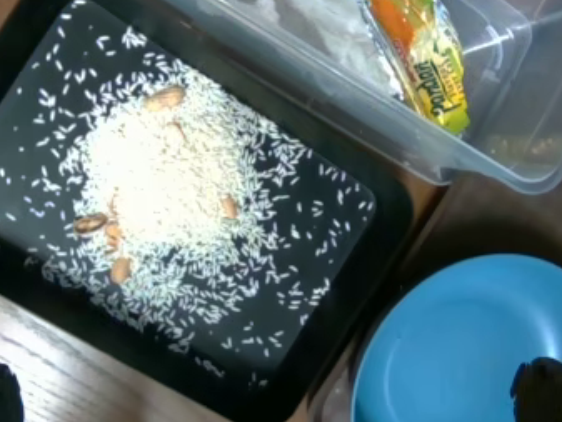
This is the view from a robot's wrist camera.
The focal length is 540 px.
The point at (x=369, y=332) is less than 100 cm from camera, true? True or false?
true
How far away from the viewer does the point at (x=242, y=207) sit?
Roughly 36.7 cm from the viewpoint.
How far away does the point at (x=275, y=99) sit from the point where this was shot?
Depth: 36.3 cm.
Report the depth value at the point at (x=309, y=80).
It's roughly 33.3 cm from the lens.
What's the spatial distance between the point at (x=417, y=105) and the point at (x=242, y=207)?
My estimate is 13.8 cm.
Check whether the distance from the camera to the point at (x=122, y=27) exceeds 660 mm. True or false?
false
